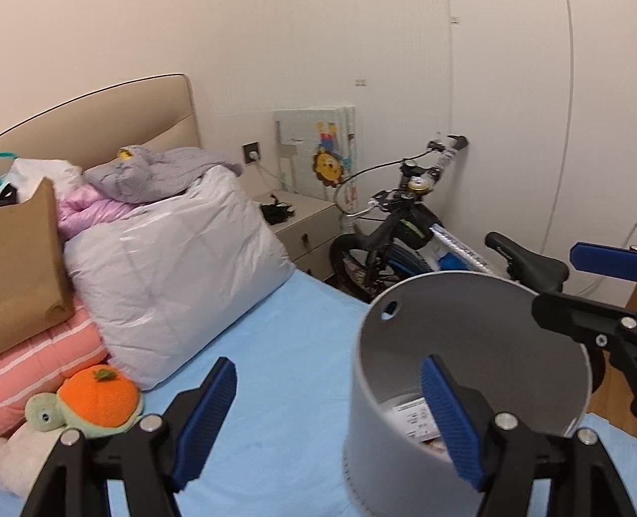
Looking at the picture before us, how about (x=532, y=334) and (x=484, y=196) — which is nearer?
(x=532, y=334)

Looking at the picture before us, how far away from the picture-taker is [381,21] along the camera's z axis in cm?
86.9

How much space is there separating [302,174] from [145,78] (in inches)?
32.70

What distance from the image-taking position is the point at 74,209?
20.50 inches

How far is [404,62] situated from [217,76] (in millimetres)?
729

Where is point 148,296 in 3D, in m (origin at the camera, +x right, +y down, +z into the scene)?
(-0.313, 0.065, 0.499)

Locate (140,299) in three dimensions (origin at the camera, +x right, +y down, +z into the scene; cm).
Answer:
(-32.7, 7.0, 49.1)

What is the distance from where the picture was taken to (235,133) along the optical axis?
1241mm

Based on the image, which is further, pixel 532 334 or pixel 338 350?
pixel 338 350

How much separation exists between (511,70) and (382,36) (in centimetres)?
48.8

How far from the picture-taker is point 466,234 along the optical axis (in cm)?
103.6

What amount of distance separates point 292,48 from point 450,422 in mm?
1541

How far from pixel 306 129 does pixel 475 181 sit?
73.1 centimetres

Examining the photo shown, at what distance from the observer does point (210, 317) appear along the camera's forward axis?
589 mm

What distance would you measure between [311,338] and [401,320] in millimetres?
335

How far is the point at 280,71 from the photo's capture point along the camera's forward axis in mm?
1272

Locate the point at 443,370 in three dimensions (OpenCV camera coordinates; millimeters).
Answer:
(44, 39, 97)

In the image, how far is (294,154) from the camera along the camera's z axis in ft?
4.51

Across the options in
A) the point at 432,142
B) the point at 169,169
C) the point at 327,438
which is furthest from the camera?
the point at 432,142

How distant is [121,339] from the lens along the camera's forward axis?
0.47 m

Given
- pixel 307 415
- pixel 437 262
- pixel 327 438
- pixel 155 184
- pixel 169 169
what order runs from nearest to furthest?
1. pixel 327 438
2. pixel 307 415
3. pixel 155 184
4. pixel 169 169
5. pixel 437 262

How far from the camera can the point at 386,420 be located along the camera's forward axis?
0.576 ft

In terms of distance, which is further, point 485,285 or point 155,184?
point 155,184
